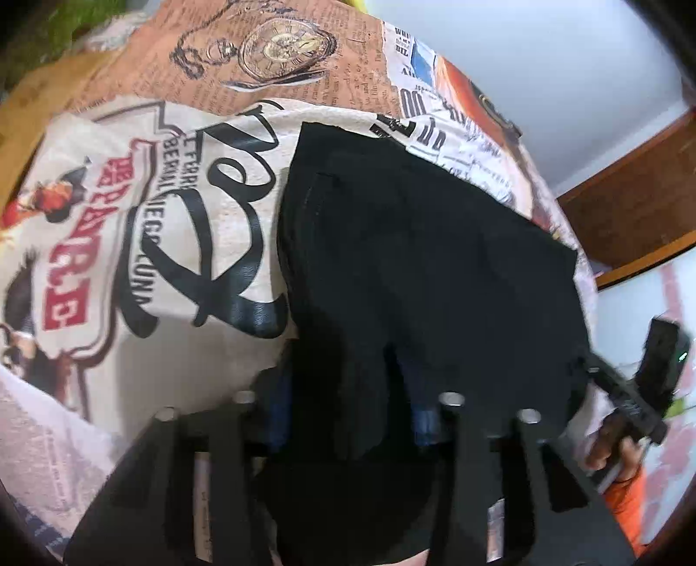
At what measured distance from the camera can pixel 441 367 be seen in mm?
123

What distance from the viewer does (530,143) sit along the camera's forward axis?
131.0 cm

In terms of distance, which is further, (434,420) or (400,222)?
(400,222)

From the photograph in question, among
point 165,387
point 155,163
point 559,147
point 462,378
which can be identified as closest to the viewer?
point 165,387

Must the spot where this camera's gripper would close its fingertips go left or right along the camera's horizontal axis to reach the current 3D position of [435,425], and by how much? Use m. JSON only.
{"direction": "right", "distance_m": 0.026}

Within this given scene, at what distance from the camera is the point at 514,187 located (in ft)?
0.794

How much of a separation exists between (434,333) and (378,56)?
0.389 metres

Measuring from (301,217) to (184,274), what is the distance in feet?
0.223

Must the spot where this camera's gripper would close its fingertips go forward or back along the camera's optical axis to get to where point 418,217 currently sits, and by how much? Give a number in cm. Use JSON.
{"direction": "forward", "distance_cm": 2.4}

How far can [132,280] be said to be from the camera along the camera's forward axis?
10.4 cm

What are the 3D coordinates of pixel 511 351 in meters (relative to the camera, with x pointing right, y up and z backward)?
(0.107, -0.045, -0.148)

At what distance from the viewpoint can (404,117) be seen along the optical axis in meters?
0.250

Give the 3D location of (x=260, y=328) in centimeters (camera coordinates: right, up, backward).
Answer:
(-4.2, -2.2, -12.1)

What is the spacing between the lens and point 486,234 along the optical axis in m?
0.175

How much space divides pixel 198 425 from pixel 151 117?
0.274m

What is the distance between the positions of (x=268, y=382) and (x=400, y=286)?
0.253 feet

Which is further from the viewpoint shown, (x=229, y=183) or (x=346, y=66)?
(x=346, y=66)

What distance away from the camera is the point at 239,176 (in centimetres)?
15.8

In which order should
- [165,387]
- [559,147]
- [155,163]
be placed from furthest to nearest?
[559,147], [155,163], [165,387]

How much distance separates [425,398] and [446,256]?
0.314ft

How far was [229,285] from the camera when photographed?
0.411 feet

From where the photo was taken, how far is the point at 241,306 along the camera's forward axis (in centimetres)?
12.3

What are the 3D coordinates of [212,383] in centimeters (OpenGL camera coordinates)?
(-6.1, -4.5, -10.1)

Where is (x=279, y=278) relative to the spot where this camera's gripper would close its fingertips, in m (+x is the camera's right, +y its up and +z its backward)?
(-0.036, 0.037, -0.003)

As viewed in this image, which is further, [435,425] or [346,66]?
[346,66]

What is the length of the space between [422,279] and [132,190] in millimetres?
201

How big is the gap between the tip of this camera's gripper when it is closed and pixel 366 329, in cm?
2.4
